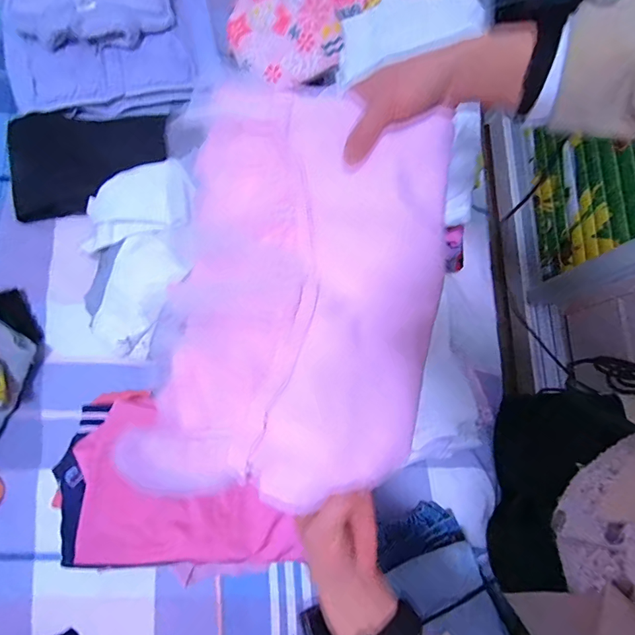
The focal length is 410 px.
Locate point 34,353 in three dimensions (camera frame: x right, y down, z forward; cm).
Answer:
(-45.0, 5.8, 64.3)

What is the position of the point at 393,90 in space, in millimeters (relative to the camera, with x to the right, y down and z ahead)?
(57, -170, 308)

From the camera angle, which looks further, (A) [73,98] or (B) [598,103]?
(A) [73,98]

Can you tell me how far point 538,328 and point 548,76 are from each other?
1.06 meters

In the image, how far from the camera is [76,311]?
66.8cm

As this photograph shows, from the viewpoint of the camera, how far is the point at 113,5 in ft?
2.35

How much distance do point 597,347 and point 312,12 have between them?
1.02 metres

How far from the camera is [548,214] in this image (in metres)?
1.15

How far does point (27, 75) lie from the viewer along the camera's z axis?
2.373ft

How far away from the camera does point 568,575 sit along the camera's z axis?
404 millimetres

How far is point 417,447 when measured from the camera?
59.5cm

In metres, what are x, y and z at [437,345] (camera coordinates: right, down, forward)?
(0.169, 0.040, 0.582)

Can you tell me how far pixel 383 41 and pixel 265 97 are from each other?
37.5cm

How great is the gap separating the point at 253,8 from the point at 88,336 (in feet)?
2.18

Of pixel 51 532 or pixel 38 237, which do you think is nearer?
pixel 51 532

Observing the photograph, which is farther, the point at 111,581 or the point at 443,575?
the point at 111,581

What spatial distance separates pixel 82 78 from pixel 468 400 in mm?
851

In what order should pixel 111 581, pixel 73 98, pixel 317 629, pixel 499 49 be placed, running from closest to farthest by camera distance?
pixel 499 49 → pixel 317 629 → pixel 111 581 → pixel 73 98

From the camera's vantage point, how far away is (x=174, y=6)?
767 mm

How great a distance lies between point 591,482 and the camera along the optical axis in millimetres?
384

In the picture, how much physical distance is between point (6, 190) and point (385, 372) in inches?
31.13

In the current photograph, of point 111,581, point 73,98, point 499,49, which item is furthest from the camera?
point 73,98

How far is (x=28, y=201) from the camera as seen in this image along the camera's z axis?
69.0 cm
